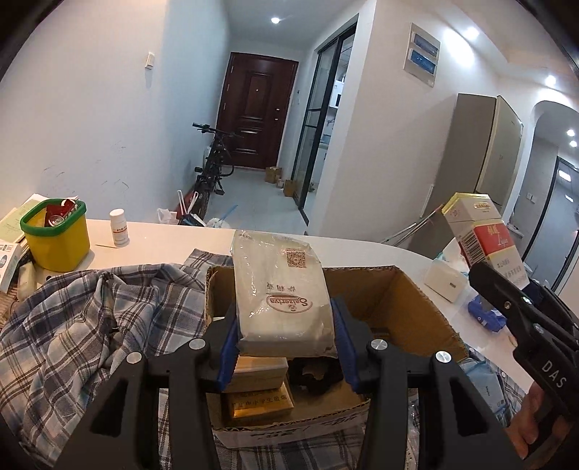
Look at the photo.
What is the distance between the camera and pixel (367, 269)?
Roughly 0.22 m
Guess how far pixel (139, 216) is from the lens.
Roughly 1.12 m
depth from camera for pixel (267, 141)
Roughly 3.70 m
